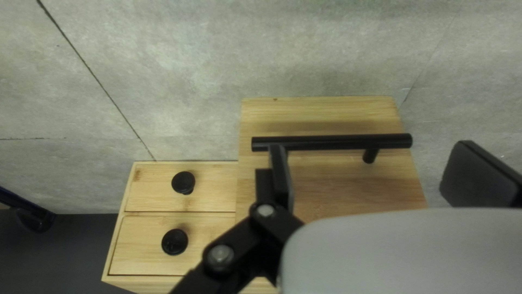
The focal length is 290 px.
range to the drawer at 153,196 (millimetres)	400
lens-to-round black knob at 183,180 distance (millimetres)	387
width across the round black knob at 183,180 (millimetres)	31
Distance (the drawer at 153,196, the round black knob at 183,180) (millimetres)	52
